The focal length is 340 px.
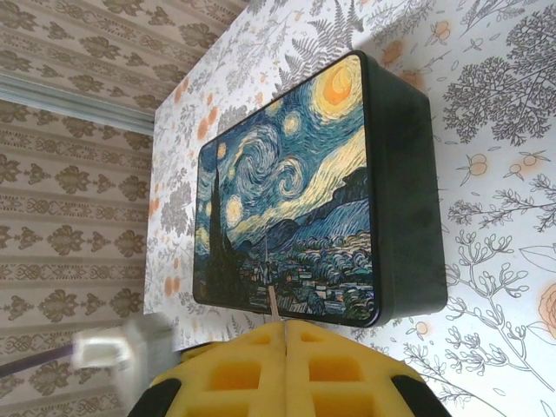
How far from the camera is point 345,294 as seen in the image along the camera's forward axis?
207 millimetres

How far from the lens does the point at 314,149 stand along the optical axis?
242 millimetres

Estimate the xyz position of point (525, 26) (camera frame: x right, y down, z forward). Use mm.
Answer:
(162, -120, 222)

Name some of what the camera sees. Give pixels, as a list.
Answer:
- key (271,299)

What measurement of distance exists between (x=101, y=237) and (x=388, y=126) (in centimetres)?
77.2

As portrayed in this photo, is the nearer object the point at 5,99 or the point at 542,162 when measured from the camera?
the point at 542,162

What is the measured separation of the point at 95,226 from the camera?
2.619 feet

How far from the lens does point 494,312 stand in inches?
8.56

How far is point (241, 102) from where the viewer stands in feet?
1.673

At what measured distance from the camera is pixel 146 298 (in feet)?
2.458

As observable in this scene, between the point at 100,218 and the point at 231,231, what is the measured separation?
0.620m

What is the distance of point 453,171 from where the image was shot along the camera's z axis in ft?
0.815

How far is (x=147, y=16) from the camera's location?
578 mm

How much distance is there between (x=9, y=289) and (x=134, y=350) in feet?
2.165

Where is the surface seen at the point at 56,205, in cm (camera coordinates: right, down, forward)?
(-50.3, -0.6, 75.6)

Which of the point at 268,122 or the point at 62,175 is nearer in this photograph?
the point at 268,122

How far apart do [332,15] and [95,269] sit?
28.62 inches
